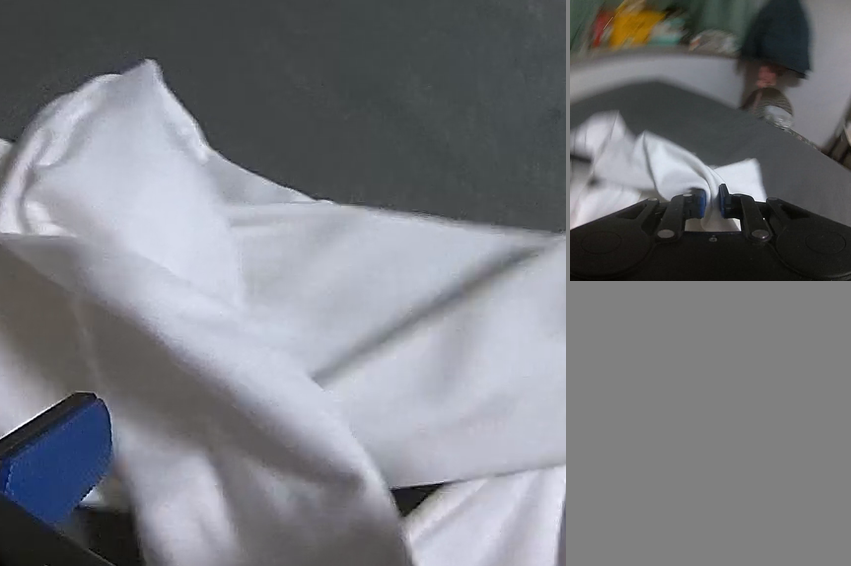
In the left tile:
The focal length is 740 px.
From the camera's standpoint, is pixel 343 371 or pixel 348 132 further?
pixel 348 132

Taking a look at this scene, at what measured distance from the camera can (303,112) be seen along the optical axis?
0.926 ft

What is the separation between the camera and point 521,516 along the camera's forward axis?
181 millimetres

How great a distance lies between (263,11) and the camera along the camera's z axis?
1.061 feet

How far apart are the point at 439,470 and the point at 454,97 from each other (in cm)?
19.8

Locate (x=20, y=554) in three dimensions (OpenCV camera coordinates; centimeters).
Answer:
(-2.9, 3.0, 7.3)

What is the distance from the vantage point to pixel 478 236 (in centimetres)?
25.5

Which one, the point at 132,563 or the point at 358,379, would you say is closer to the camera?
the point at 132,563

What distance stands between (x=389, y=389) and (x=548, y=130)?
0.659 feet

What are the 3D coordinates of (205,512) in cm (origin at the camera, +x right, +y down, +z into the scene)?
(-1.8, 5.1, 15.9)

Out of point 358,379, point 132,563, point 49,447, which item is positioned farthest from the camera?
point 358,379

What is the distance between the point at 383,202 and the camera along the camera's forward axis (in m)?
0.263

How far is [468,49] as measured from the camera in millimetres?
363

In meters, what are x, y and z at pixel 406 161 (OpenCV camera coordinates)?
(0.048, -0.047, 0.283)

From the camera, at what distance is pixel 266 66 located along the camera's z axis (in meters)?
0.296

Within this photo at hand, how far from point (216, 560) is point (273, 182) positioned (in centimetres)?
13.7

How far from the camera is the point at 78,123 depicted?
0.211m

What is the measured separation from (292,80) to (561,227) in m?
0.127

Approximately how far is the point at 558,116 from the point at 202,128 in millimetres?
192

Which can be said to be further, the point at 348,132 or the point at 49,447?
the point at 348,132

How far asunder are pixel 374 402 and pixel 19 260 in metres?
0.103

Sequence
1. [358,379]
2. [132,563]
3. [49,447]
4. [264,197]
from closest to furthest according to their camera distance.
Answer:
[49,447]
[132,563]
[358,379]
[264,197]

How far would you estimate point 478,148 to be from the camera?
1.002 ft
